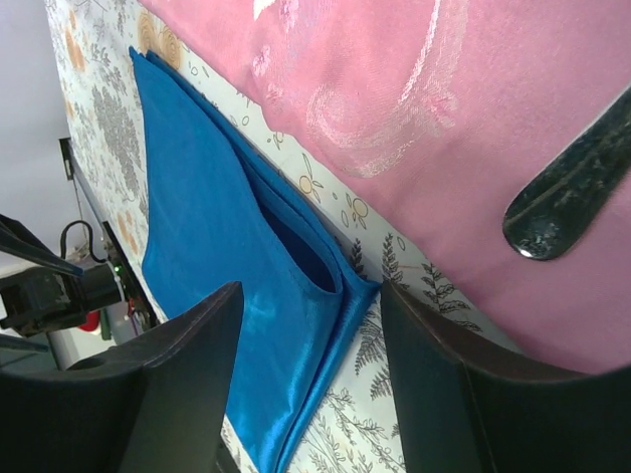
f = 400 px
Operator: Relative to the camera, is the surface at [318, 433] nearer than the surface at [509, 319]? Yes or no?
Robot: No.
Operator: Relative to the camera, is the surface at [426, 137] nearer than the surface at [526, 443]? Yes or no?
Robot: No.
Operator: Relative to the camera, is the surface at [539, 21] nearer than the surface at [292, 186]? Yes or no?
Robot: Yes.
